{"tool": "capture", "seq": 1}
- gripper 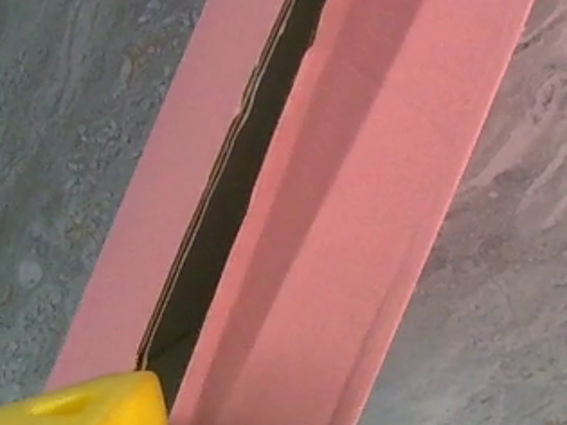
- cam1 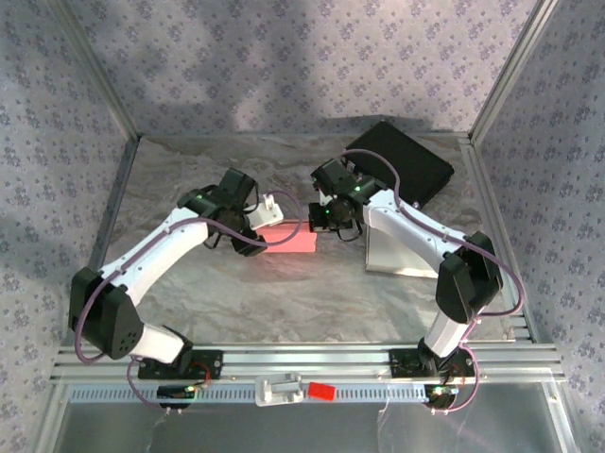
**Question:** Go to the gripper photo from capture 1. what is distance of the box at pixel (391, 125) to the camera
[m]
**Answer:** Relative to the camera, the box at pixel (391, 125) sits at a depth of 0.091 meters.

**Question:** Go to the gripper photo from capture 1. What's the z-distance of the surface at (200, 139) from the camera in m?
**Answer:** In camera coordinates, the surface at (200, 139) has a depth of 0.095 meters.

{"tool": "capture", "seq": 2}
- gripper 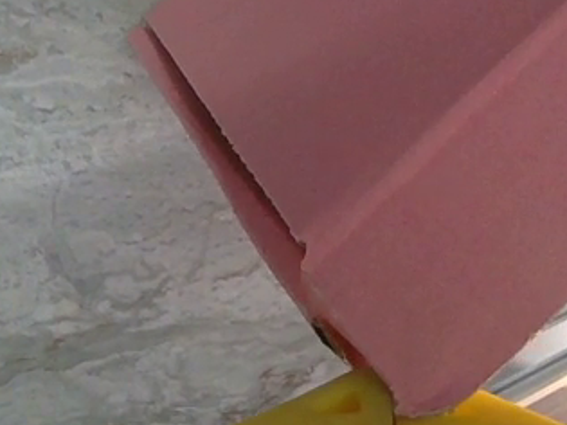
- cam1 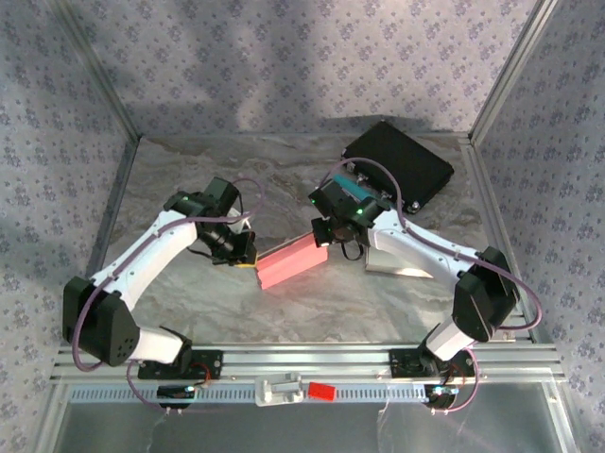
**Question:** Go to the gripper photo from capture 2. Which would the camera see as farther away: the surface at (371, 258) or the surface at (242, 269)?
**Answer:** Measured from the camera, the farther of the surface at (371, 258) and the surface at (242, 269) is the surface at (242, 269).

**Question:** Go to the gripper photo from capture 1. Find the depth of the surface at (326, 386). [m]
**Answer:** The camera is separated from the surface at (326, 386) by 0.098 meters.

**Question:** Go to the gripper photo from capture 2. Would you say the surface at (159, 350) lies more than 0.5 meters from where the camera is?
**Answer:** No.

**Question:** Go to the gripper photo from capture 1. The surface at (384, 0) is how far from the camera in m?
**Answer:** Seen from the camera, the surface at (384, 0) lies at a depth of 0.088 meters.

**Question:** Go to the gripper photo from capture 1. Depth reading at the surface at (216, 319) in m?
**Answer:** Relative to the camera, the surface at (216, 319) sits at a depth of 0.098 meters.

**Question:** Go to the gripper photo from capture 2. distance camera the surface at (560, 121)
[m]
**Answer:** The surface at (560, 121) appears at a camera distance of 0.090 meters.

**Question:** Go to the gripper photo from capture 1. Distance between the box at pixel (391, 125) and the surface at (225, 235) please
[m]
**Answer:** The direct distance between the box at pixel (391, 125) and the surface at (225, 235) works out to 0.026 meters.

